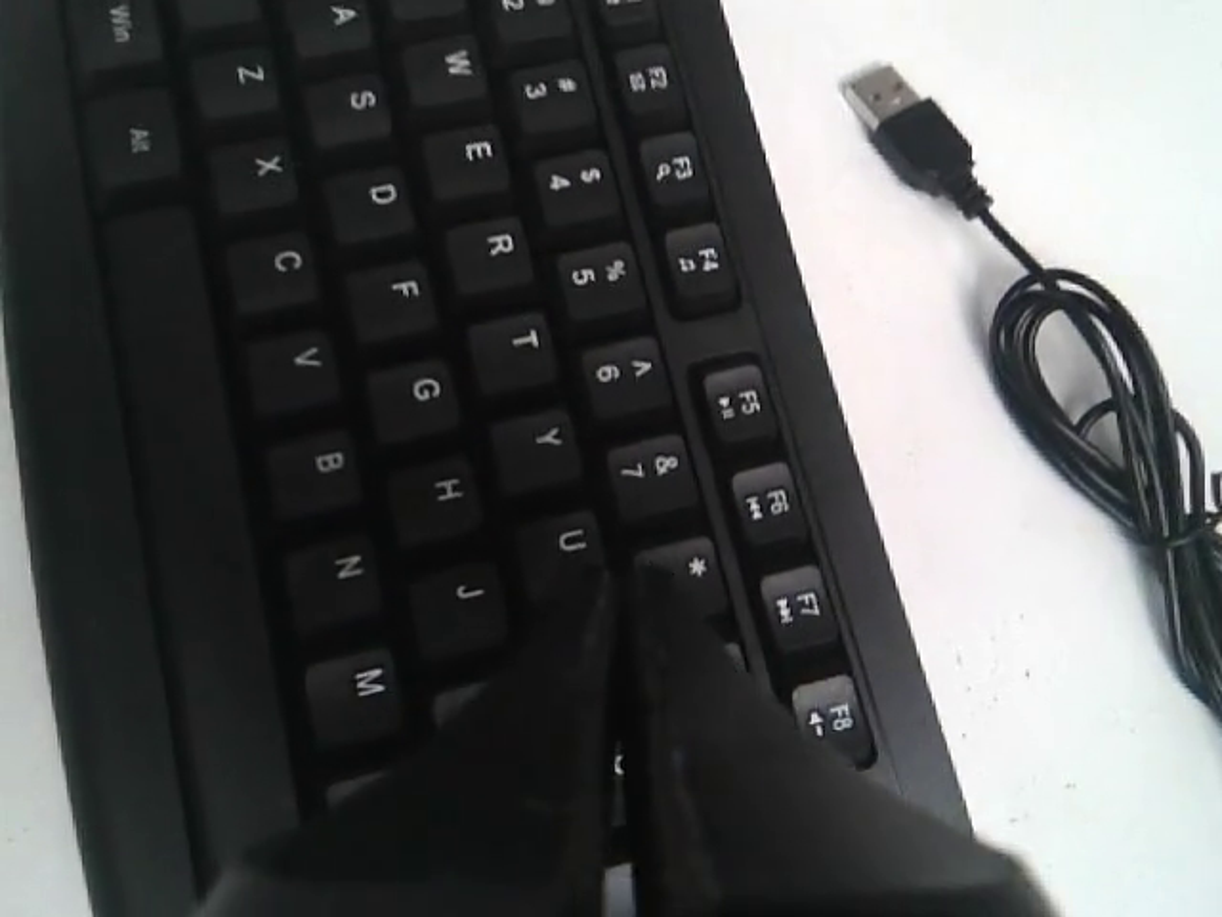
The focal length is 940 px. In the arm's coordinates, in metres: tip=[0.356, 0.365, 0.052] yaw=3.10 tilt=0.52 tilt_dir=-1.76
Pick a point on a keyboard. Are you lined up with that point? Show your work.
Keyboard: at (409, 310)
Spot straight below the gripper: (592, 654)
Offset right in the picture ≈ -0.034 m
Offset up in the picture ≈ 0.060 m
Picture right, in the arm's axes = (cos(yaw), sin(yaw)) = (cos(3.10), sin(3.10)) = (-0.999, 0.042)
Picture up, in the arm's axes = (-sin(yaw), cos(yaw)) = (-0.042, -0.999)
Move = offset right × picture right + offset up × picture up = -0.034 × (-0.999, 0.042) + 0.060 × (-0.042, -0.999) = (0.031, -0.061) m
Goal = tip + move = (0.356, 0.365) + (0.031, -0.061) = (0.387, 0.304) m
Length of the move = √(0.031² + (-0.061)²) = 0.068 m
Lined up (within 0.02 m)? 0.068 ≥ 0.02, so no
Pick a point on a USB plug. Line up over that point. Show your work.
USB plug: at (913, 134)
Spot straight below the gripper: (592, 654)
Offset right in the picture ≈ 0.071 m
Offset up in the picture ≈ 0.109 m
Picture right, in the arm's axes = (cos(yaw), sin(yaw)) = (cos(3.10), sin(3.10)) = (-0.999, 0.042)
Picture up, in the arm's axes = (-sin(yaw), cos(yaw)) = (-0.042, -0.999)
Move = offset right × picture right + offset up × picture up = 0.071 × (-0.999, 0.042) + 0.109 × (-0.042, -0.999) = (-0.076, -0.106) m
Goal = tip + move = (0.356, 0.365) + (-0.076, -0.106) = (0.280, 0.259) m
Length of the move = √((-0.076)² + (-0.106)²) = 0.130 m
Lined up to begin with (within 0.02 m)? 0.130 ≥ 0.02, so no
